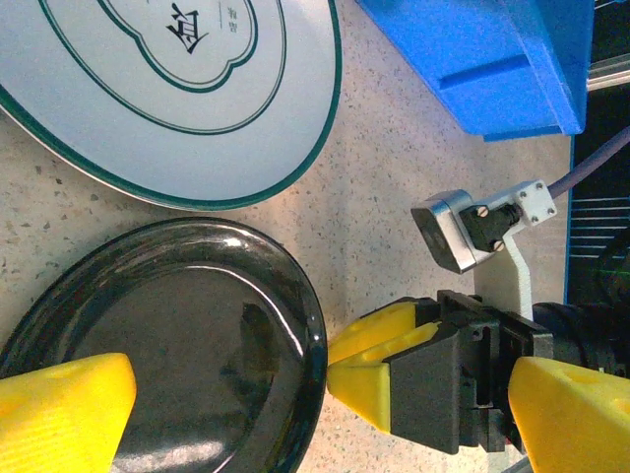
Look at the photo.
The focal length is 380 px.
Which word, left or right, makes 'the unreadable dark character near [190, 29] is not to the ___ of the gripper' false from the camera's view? left
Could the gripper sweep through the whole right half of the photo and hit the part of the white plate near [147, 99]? no
